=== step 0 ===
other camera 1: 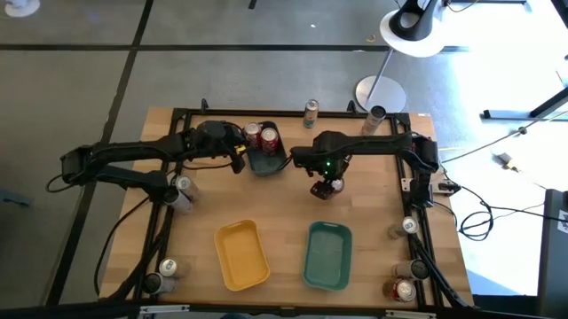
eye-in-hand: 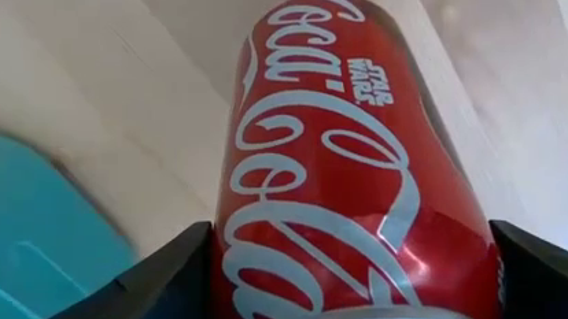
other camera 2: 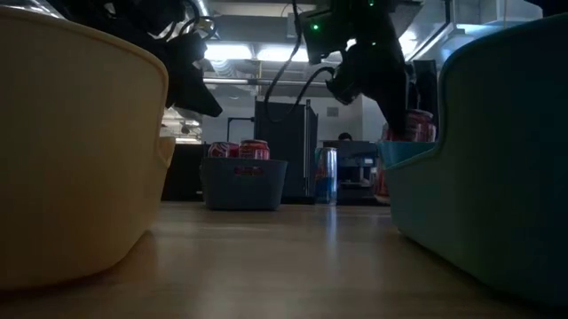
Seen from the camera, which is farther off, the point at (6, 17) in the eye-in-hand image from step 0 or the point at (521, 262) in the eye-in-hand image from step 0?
The point at (6, 17) in the eye-in-hand image from step 0.
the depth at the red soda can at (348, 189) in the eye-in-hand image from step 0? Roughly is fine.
Around 0.08 metres.
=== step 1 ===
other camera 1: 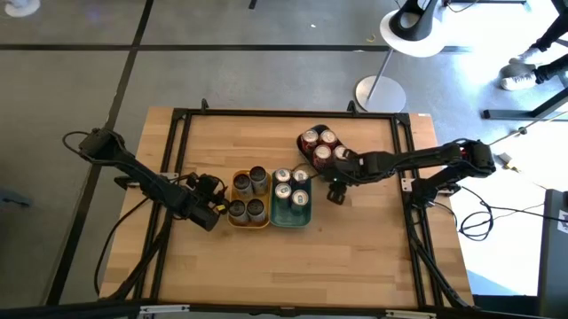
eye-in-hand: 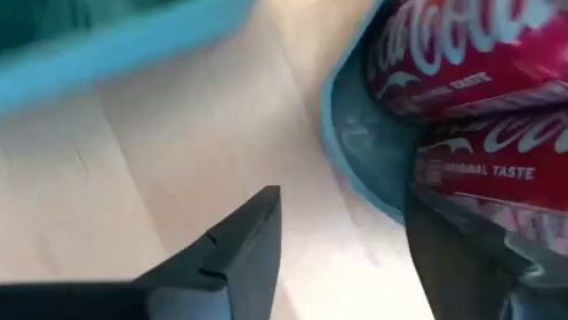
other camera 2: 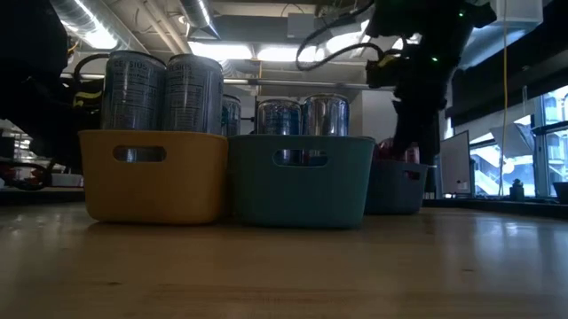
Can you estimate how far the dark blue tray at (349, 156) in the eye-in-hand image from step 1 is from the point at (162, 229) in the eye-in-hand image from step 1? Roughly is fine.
Around 0.10 metres.
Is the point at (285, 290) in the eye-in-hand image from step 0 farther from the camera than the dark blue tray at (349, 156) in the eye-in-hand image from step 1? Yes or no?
No.
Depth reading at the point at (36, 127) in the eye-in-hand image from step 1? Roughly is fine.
Around 0.19 metres.
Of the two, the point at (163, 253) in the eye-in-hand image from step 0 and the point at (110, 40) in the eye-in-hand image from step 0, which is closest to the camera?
The point at (163, 253) in the eye-in-hand image from step 0.
